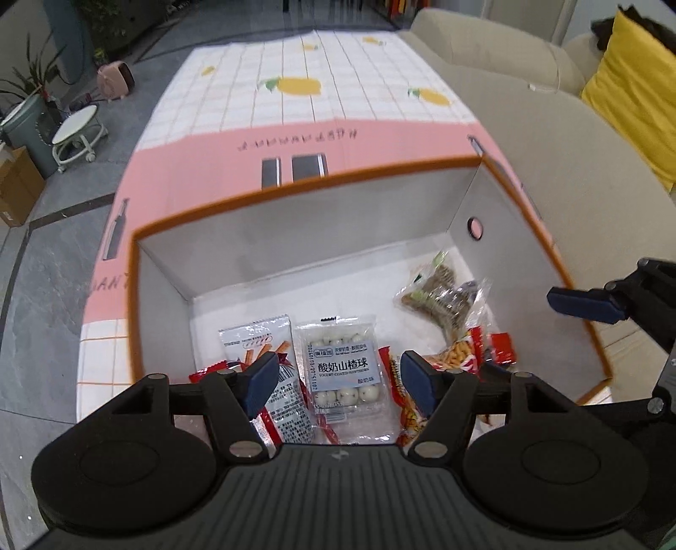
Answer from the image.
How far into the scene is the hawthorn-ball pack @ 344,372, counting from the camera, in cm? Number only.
23.3
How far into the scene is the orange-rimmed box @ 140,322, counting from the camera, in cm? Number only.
17.3
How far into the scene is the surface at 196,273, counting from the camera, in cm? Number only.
25.5
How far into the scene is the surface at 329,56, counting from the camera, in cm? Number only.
56.1
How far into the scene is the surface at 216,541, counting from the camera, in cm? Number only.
3.4
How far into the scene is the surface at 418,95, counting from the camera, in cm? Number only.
49.0
